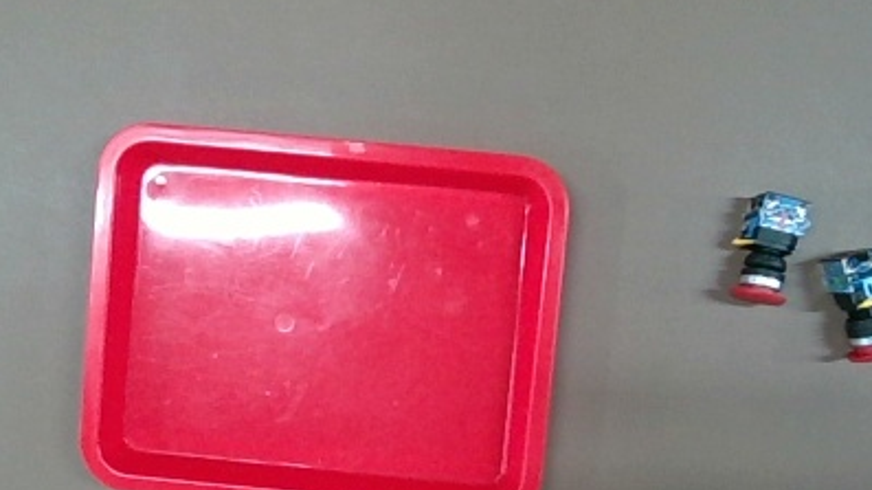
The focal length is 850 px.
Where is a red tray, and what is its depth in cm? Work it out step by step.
Pixel: (323, 315)
Edge pixels: (90, 304), (554, 345)
Size in the image = sqrt((554 - 90)^2 + (345 - 304)^2) = 466 px
Real size ≈ 33.3 cm
Distance from the camera = focal length * real size / size in the image = 850 * 33.3 / 466 = 60.7 cm
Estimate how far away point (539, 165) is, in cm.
59.5
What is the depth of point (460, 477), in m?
0.638
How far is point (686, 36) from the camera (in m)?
0.617
